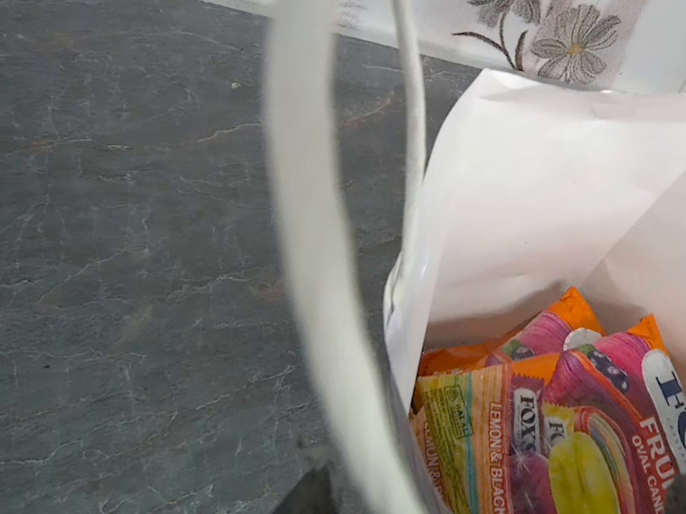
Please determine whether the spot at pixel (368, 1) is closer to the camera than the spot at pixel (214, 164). nope
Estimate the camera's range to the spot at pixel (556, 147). ~7.4 inches
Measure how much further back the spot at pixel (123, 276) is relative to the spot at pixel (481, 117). ~8.7 inches
